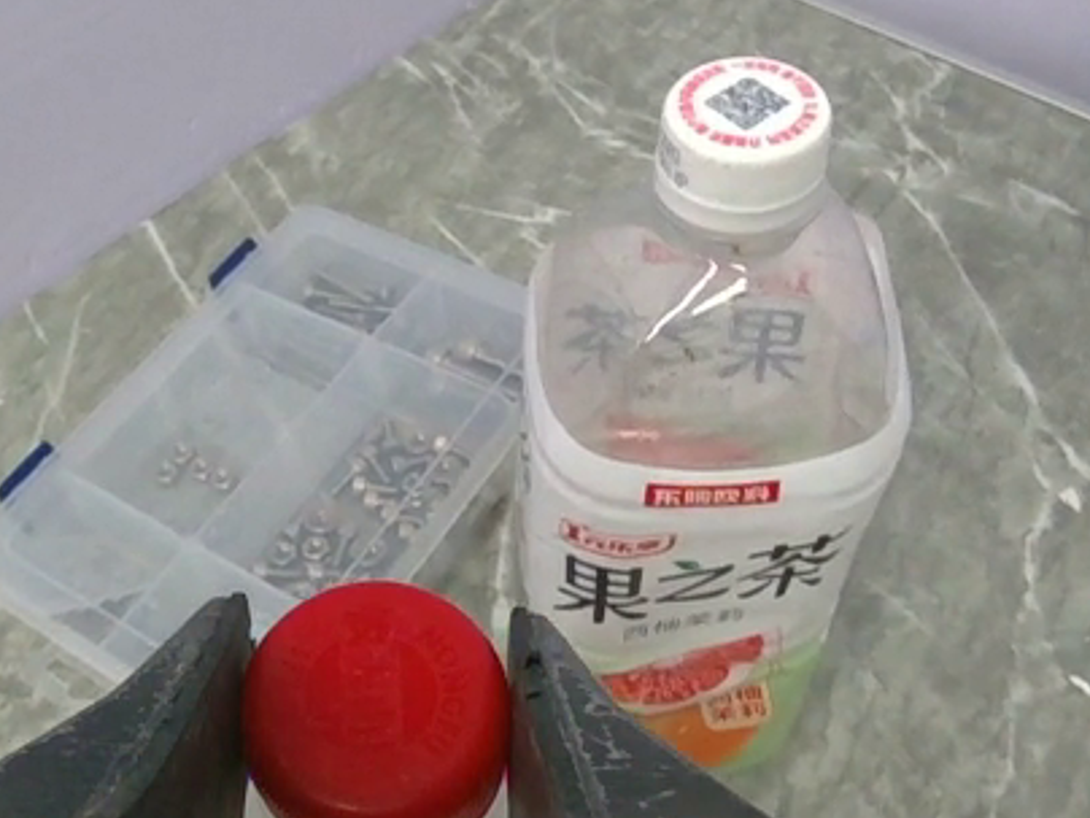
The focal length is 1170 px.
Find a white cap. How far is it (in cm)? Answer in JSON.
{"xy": [746, 112], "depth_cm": 20.2}
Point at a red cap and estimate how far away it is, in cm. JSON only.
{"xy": [379, 692], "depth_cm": 13.0}
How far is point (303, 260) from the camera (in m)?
0.461
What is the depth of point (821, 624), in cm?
30.1
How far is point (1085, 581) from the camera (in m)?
0.395
